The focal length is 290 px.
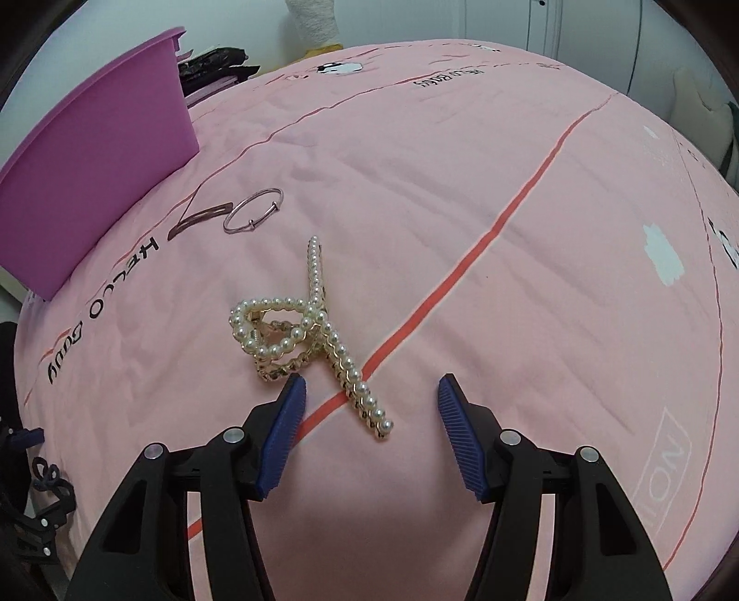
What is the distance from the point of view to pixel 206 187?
222 mm

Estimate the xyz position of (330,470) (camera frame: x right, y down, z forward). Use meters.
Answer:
(-0.017, 0.066, 0.108)

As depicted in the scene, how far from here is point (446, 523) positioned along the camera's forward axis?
0.09m

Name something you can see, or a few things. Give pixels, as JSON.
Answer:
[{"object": "purple bin", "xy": [97, 157]}]

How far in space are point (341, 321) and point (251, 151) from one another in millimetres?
230

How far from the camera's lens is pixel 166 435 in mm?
118

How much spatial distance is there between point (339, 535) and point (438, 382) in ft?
0.27

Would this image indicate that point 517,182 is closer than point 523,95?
Yes

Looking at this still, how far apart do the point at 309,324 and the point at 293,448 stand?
2.22 inches

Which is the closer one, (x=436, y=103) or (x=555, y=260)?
(x=555, y=260)

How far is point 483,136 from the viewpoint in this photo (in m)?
0.23

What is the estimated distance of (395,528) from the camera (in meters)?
0.09

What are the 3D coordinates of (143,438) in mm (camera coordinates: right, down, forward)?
(-136, 73, 116)

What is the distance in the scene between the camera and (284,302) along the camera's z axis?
123 millimetres

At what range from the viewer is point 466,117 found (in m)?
0.25

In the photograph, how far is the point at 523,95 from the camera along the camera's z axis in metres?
0.30

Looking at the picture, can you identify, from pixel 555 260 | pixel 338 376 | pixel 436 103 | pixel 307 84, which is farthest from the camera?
pixel 307 84

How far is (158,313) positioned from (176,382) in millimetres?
59
